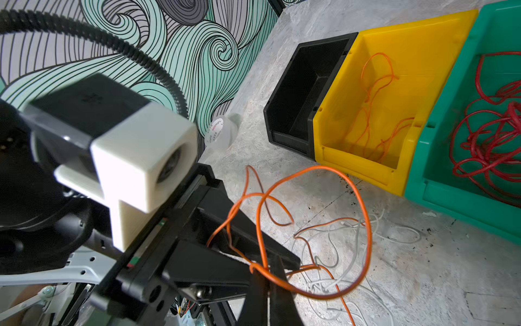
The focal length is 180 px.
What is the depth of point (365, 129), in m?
0.282
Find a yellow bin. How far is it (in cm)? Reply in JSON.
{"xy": [422, 45], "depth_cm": 22.3}
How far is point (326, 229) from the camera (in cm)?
26.8
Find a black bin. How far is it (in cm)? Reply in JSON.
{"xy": [317, 59], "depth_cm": 34.7}
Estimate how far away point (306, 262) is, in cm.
26.9
